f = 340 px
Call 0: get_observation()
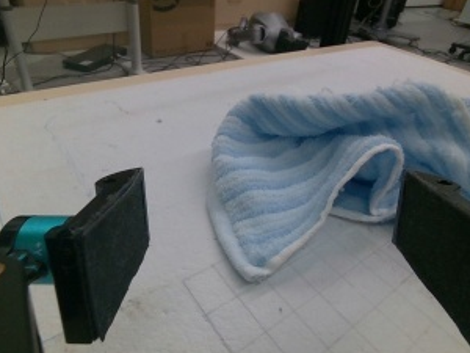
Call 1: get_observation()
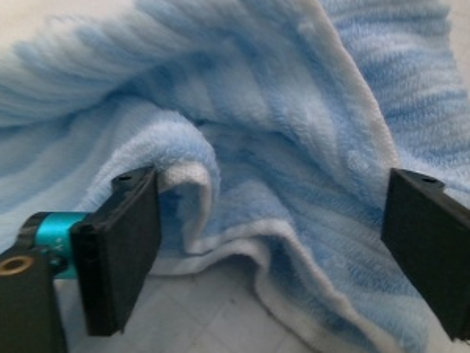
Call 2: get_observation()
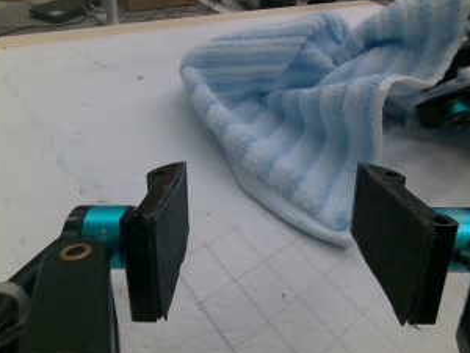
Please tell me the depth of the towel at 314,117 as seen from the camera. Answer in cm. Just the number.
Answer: 23.4
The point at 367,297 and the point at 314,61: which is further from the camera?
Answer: point at 314,61
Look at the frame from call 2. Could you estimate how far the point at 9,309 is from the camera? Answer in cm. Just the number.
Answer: 6.2
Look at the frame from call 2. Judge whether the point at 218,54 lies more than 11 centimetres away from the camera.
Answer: yes
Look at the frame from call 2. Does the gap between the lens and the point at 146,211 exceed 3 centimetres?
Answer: yes
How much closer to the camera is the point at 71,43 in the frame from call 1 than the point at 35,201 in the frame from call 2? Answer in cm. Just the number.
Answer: 7.5
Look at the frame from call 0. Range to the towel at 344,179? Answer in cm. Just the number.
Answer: 21.2
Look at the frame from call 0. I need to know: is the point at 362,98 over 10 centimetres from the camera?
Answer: yes
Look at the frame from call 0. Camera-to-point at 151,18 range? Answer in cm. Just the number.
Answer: 212.4
